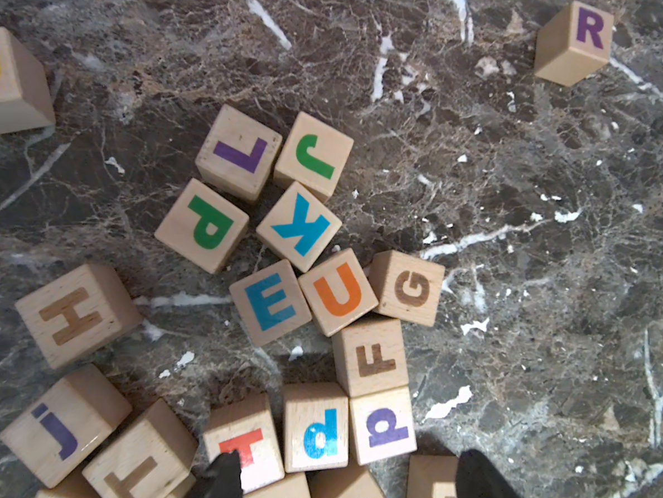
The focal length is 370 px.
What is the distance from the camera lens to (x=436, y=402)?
211 mm

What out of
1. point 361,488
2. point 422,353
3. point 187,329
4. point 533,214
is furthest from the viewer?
point 533,214

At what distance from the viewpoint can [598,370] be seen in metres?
0.232

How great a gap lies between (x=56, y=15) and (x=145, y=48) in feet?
0.140

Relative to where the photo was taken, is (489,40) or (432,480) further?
(489,40)

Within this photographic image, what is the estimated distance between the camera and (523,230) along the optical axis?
0.755 feet

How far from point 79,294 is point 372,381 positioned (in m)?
0.130

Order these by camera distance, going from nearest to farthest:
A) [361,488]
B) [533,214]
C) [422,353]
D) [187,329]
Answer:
1. [361,488]
2. [187,329]
3. [422,353]
4. [533,214]

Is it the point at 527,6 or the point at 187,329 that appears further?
the point at 527,6

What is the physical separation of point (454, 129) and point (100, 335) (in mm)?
209

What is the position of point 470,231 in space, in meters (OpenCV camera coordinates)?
(0.084, -0.010, 0.223)

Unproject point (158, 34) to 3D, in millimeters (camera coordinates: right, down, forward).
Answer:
(-90, -104, 199)

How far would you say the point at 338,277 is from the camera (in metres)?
0.176

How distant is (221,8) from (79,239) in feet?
0.440

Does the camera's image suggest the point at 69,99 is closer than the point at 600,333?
Yes

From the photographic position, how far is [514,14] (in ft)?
0.792

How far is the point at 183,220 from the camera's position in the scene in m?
0.165

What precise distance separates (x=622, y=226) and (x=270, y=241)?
0.769ft

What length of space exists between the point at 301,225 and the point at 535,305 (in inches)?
6.12

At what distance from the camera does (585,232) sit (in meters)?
0.239

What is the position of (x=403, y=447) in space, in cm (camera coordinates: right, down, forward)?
(3.5, 8.8, 17.5)

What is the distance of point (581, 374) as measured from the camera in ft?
0.755

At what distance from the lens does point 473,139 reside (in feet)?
0.751
